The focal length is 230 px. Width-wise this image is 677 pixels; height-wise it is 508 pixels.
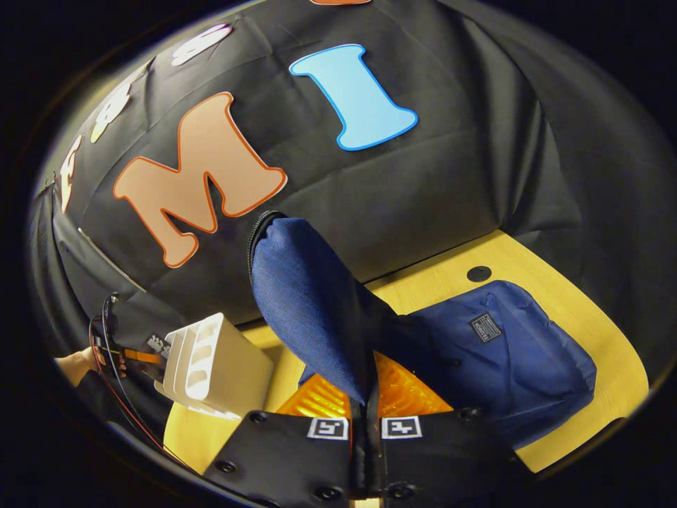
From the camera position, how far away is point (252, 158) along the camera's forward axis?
365 millimetres

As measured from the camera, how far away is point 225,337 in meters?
0.386

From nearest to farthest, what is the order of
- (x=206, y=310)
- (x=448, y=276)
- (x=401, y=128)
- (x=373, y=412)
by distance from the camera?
(x=373, y=412)
(x=401, y=128)
(x=448, y=276)
(x=206, y=310)

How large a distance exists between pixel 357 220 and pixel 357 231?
0.086 ft

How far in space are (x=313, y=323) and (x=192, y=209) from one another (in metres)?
0.445

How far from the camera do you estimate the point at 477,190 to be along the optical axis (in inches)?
15.81

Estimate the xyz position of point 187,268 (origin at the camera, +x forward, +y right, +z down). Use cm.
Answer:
(47.2, -37.8, 3.6)

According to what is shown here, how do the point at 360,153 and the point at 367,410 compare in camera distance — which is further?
the point at 360,153

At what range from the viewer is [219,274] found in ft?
1.613

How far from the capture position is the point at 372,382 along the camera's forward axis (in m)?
0.094

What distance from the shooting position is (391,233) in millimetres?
442

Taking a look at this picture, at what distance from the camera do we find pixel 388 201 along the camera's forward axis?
1.341 ft

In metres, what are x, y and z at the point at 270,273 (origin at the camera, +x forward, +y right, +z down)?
(0.103, -0.032, 0.010)

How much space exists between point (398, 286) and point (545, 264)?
333 millimetres

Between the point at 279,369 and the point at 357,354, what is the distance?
0.459 metres

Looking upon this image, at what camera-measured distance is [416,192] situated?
1.310 feet

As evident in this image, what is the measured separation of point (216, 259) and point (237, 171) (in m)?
0.226

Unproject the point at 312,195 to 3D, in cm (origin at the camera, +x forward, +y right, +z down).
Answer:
(40.4, -4.9, -12.3)

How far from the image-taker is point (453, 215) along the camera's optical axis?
429 mm

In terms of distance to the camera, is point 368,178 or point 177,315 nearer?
point 368,178

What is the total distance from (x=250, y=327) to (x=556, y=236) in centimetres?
97.8

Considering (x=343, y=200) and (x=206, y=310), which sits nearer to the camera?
(x=343, y=200)

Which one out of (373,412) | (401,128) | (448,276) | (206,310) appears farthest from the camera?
(206,310)
